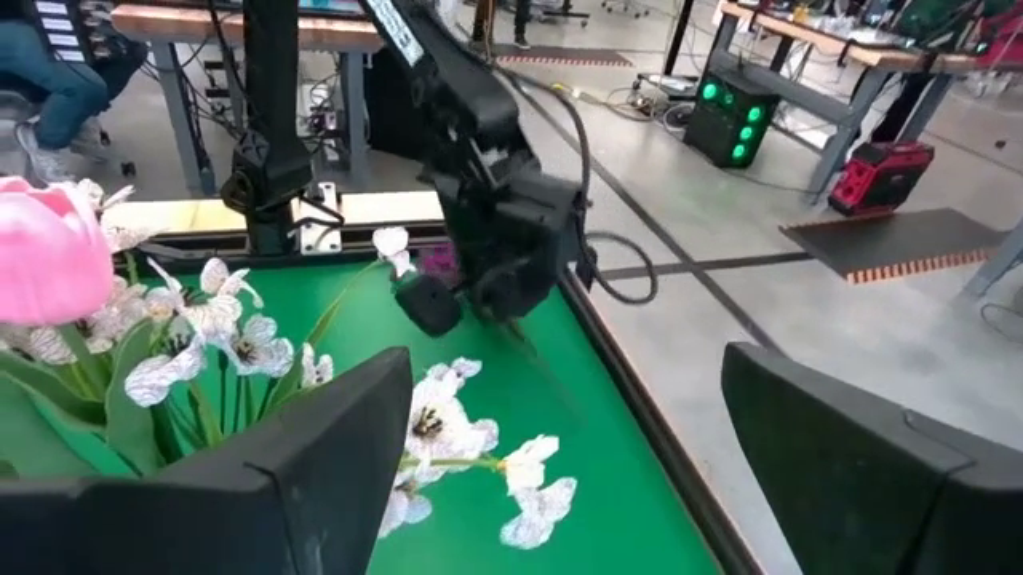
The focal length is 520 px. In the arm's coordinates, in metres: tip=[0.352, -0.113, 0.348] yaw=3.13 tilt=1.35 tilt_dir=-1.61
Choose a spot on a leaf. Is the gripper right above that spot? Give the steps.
Leaf: pixel (130, 433)
Spot straight below the gripper: below the picture
Error right in the picture ≈ -0.164 m
Error up in the picture ≈ 0.073 m
Picture right, in the arm's axes = (cos(yaw), sin(yaw)) = (cos(3.13), sin(3.13)) = (-1.000, 0.012)
Picture up, in the arm's axes = (-sin(yaw), cos(yaw)) = (-0.012, -1.000)
Move = error right * picture right + error up * picture up = -0.164 * (-1.000, 0.012) + 0.073 * (-0.012, -1.000) = (0.163, -0.075) m
New position = tip + move = (0.352, -0.113) + (0.163, -0.075) = (0.515, -0.188) m
Distance to move = sqrt(0.163^2 + (-0.075)^2) = 0.179 m
Lined up (within 0.02 m)? 0.179 >= 0.02, so no
